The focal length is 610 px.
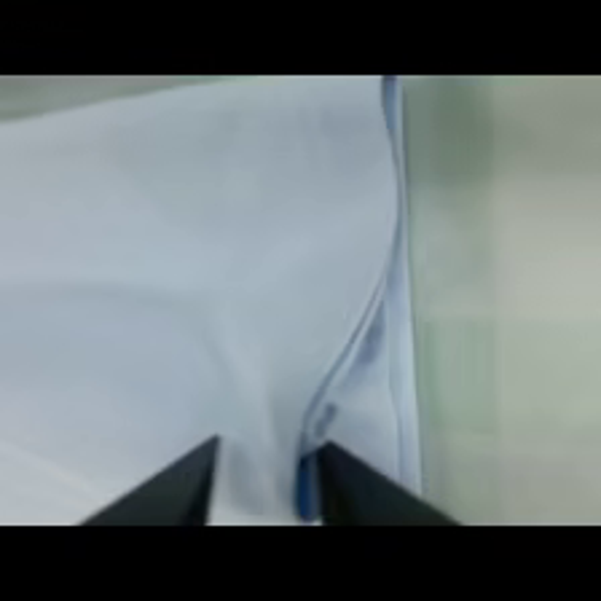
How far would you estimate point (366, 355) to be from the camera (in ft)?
0.726

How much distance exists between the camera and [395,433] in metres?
0.228

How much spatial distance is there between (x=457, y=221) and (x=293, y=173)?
0.055 meters

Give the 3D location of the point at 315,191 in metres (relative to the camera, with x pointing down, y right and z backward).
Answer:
(-0.047, 0.018, -0.203)

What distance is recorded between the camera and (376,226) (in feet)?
0.650

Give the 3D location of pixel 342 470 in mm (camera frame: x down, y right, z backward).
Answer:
(37, 22, -164)

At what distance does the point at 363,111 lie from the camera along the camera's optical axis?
0.598 ft

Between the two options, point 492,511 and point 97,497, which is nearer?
point 492,511

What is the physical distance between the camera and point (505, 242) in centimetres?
17.9

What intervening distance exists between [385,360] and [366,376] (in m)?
0.011

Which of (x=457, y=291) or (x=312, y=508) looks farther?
(x=312, y=508)

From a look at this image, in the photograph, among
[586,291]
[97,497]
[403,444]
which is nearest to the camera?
[586,291]

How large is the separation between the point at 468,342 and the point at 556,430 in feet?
0.128

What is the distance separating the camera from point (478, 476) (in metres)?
0.217

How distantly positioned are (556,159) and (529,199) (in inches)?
0.48

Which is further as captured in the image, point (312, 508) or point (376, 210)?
point (312, 508)

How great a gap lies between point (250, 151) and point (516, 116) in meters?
0.083

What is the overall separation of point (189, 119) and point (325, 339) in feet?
0.300

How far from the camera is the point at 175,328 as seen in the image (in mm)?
260

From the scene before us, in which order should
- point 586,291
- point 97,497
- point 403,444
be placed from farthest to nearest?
1. point 97,497
2. point 403,444
3. point 586,291

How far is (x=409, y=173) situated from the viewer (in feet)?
0.602

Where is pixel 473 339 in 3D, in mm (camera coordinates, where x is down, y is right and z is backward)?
(2, 67, -195)

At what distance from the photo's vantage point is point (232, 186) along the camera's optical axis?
8.54 inches
